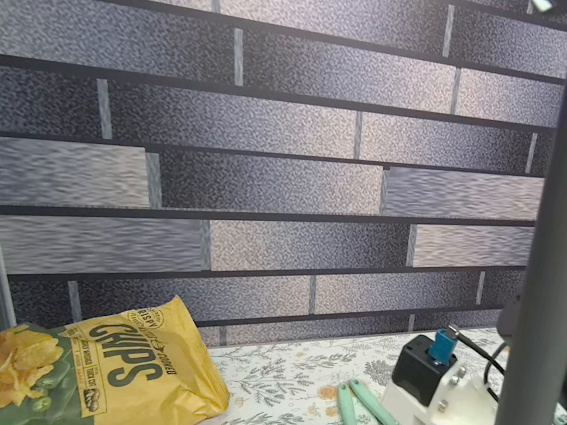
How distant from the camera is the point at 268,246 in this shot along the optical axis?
65.4cm

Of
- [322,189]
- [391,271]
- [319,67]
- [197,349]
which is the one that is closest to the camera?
[197,349]

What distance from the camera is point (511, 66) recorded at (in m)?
0.615

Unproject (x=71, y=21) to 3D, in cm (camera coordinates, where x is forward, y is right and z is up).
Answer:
(57.2, -25.0, 21.8)

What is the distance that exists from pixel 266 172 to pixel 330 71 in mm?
176

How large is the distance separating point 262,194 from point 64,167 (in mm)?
259

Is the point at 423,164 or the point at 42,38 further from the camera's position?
the point at 423,164

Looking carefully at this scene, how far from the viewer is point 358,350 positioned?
0.620m

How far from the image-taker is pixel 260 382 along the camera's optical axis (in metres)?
0.553

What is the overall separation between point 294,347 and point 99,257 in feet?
1.044

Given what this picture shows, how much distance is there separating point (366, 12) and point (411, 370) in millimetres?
531

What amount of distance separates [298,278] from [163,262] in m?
0.211

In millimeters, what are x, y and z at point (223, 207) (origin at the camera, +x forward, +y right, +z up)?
(635, -86, 5)

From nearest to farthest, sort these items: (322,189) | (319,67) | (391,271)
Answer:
(319,67) → (322,189) → (391,271)

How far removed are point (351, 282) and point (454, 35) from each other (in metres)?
0.432

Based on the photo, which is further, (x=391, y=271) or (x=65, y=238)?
(x=391, y=271)

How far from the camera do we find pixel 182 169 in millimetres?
619

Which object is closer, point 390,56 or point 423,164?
point 390,56

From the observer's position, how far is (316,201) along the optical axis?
64.4 cm

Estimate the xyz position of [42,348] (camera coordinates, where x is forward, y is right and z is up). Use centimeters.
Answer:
(46.8, -24.8, -13.9)

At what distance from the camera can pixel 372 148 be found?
24.83 inches

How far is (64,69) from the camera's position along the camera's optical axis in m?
0.583

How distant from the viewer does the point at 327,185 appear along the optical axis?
0.639 m
